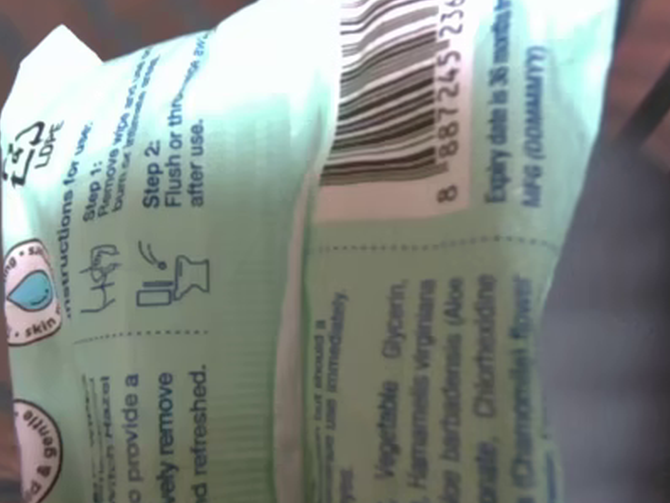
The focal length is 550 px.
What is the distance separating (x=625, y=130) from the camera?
0.250 m

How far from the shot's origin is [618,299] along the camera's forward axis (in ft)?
0.858

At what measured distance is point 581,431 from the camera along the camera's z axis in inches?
9.74

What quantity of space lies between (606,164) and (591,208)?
0.83 inches

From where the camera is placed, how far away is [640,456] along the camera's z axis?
0.780 feet

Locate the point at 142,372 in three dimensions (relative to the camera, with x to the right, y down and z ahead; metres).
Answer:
(-0.023, 0.014, 0.062)

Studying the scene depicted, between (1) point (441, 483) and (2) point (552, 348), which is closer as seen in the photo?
(1) point (441, 483)

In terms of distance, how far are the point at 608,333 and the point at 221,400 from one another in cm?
23.9

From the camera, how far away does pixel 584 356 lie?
25.6cm

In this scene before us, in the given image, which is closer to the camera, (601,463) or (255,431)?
(255,431)

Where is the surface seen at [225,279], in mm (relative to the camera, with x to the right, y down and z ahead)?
(-13, 3, 64)

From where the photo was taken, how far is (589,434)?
0.808 feet

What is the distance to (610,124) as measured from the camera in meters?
0.254

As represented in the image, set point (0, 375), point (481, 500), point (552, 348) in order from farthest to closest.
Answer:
point (552, 348) → point (0, 375) → point (481, 500)

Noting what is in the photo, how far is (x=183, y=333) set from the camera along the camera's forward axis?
0.062m

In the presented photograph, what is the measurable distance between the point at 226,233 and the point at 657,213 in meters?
0.251

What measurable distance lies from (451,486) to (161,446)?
32mm

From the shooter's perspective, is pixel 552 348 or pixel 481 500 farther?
pixel 552 348

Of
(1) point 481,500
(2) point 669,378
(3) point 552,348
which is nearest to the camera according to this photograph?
(1) point 481,500

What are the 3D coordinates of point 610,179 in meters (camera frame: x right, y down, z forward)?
(0.128, -0.033, 0.271)

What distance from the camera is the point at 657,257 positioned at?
0.259 metres
